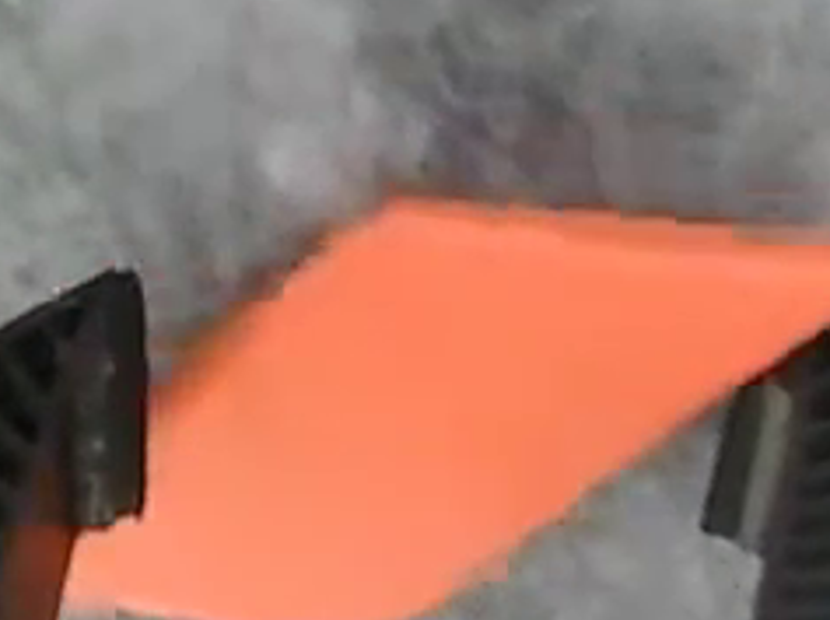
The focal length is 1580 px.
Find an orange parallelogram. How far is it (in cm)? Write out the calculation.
Pixel: (513, 376)
Edge pixels: (330, 239), (538, 529)
Size in pixels = sqrt((538 - 330)^2 + (529 - 239)^2) = 357 px
Physical size ≈ 2.9 cm
Depth = focal length * physical size / size in pixels = 1580 * 2.9 / 357 = 12.8 cm
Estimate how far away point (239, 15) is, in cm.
12.1
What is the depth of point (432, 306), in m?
0.118
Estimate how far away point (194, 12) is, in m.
0.122
